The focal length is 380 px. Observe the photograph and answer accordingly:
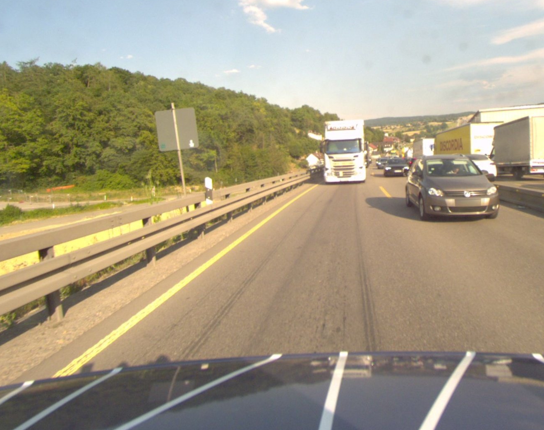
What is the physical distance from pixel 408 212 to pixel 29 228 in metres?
63.6

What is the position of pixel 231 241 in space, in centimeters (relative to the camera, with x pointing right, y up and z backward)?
(-74, -52, -841)

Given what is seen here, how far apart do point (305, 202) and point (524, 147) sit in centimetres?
1228

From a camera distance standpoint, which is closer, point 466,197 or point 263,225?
point 466,197

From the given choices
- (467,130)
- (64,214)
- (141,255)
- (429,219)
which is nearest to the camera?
(141,255)

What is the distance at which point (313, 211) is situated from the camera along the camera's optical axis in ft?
39.3

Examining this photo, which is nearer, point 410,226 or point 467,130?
point 410,226

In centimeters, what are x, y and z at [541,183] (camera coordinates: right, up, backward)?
(1406, 151, -1728)

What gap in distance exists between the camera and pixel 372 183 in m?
22.6

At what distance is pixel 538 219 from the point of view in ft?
27.4

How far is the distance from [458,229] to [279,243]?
4.00 m

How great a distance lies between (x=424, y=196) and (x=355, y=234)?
89.3 inches

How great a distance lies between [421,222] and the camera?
356 inches

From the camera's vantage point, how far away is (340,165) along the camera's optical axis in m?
21.7

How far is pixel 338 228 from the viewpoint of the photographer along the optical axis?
8983mm

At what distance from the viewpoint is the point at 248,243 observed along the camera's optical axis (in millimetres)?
8003

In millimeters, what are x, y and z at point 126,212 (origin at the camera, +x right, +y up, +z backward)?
(-21728, 798, -65281)

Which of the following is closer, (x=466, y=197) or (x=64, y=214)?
(x=466, y=197)

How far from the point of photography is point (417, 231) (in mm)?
8033

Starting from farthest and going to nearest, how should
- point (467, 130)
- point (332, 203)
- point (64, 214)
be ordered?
point (64, 214) > point (467, 130) > point (332, 203)

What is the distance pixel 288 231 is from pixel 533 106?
62.8 meters

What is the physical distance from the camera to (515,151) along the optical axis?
60.1 ft

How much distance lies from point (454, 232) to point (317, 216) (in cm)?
424
